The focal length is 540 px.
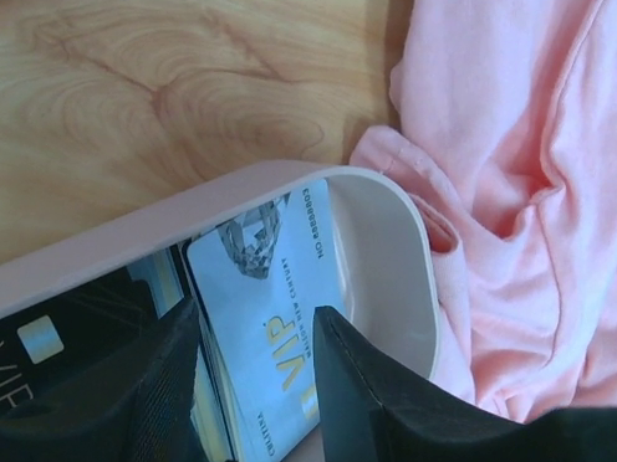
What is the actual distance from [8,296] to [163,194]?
0.06 m

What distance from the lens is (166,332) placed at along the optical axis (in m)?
0.12

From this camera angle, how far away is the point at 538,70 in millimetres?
197

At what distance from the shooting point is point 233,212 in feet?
0.44

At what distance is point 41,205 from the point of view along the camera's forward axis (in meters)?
0.15

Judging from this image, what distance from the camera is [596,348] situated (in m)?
0.26

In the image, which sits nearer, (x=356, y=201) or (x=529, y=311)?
(x=356, y=201)

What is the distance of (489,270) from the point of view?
201mm

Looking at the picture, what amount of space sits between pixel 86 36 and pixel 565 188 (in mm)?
175

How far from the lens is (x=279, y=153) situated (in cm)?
18.7

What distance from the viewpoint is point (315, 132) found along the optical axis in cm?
19.3

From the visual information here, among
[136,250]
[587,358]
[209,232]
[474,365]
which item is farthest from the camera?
[587,358]

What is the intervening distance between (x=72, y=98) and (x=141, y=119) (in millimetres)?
20

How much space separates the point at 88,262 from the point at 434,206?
0.388 feet

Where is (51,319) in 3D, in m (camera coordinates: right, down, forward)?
(-0.066, 0.023, 0.132)

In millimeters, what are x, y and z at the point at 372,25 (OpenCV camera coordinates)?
(22, -74, 198)

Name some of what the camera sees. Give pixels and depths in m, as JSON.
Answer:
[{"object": "pale grey-white card", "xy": [269, 277], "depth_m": 0.165}, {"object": "black card", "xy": [14, 358], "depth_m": 0.128}, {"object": "oval beige tray", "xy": [398, 247], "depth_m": 0.180}]

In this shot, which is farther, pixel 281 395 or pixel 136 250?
pixel 281 395
